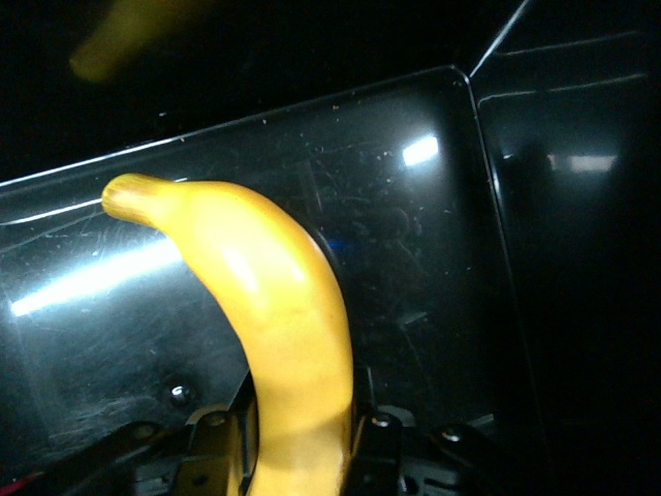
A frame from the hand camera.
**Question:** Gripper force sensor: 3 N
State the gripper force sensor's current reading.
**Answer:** The gripper force sensor reads 3 N.

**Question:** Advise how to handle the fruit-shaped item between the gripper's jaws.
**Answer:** Grip it gently but firmly around its middle so that its smooth surface doesn't slip.

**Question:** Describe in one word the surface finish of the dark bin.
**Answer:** Glossy

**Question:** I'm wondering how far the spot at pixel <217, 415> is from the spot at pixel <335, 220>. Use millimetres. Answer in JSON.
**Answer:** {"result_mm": 84}

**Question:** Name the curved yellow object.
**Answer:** A banana, possibly a toy one

